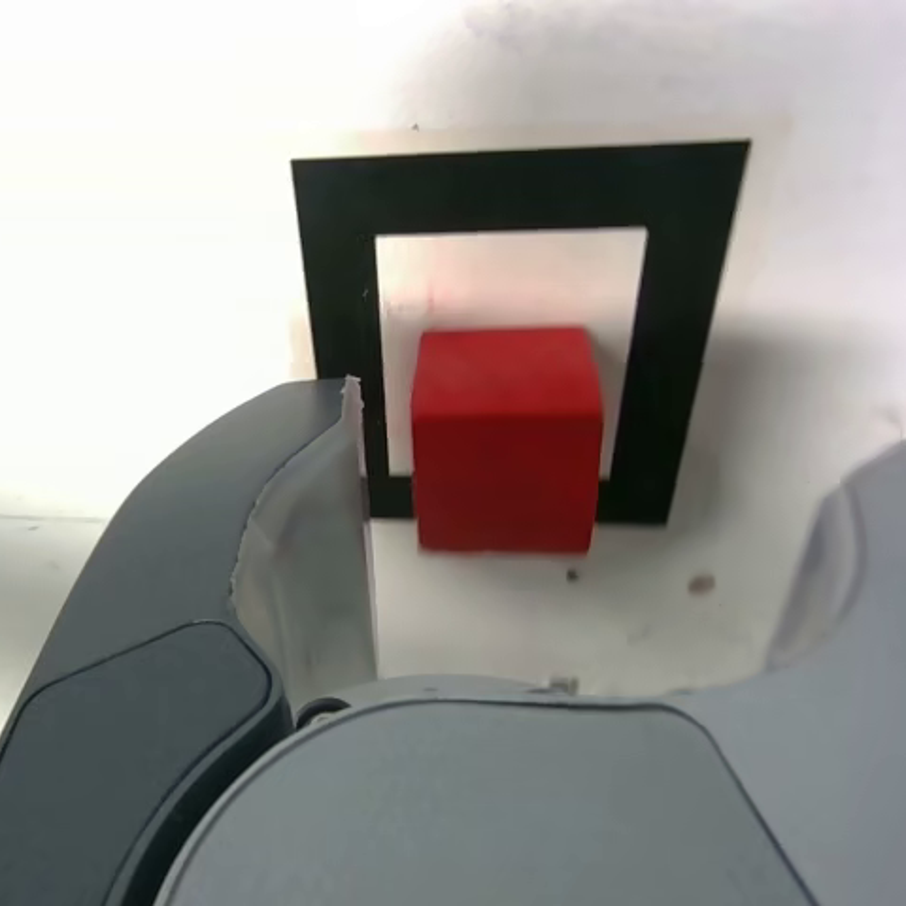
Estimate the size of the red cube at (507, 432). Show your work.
Real size ≈ 5.2 cm
Endpoints: (507, 331), (507, 552)
Size in the image = 552 − 331 = 221 px
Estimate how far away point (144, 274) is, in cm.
18.6
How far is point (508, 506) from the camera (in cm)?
16.4
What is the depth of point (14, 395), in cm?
21.5
